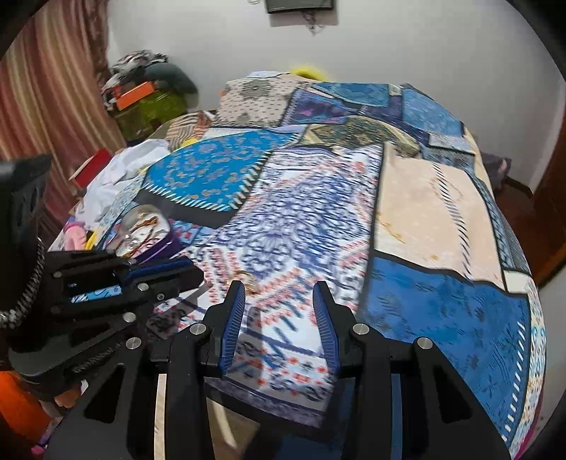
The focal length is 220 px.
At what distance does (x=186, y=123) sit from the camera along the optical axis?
0.95 m

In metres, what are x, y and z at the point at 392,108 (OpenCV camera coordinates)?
(0.347, -0.374, 0.503)

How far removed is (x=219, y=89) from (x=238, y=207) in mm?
1579

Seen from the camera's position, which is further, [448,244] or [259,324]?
[448,244]

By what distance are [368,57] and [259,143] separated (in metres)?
1.18

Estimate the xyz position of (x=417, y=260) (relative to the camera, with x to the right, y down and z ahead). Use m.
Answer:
(0.116, 0.022, 0.151)

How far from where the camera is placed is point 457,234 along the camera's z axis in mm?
164

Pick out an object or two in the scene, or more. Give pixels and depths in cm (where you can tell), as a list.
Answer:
- bedspread (407,219): 18.9 cm
- box (145,230): 23.8 cm
- gold ring (250,279)

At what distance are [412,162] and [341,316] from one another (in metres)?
0.28

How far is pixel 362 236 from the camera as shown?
6.80 inches

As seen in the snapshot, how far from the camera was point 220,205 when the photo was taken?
27.7cm

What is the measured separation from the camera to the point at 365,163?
0.733 feet

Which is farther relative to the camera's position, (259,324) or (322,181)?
(322,181)

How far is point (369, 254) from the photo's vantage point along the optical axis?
0.16 meters

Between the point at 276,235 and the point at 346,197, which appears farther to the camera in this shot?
the point at 346,197

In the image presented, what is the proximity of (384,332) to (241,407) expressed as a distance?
95mm

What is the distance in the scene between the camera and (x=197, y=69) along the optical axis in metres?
1.24

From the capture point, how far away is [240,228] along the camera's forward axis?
187mm
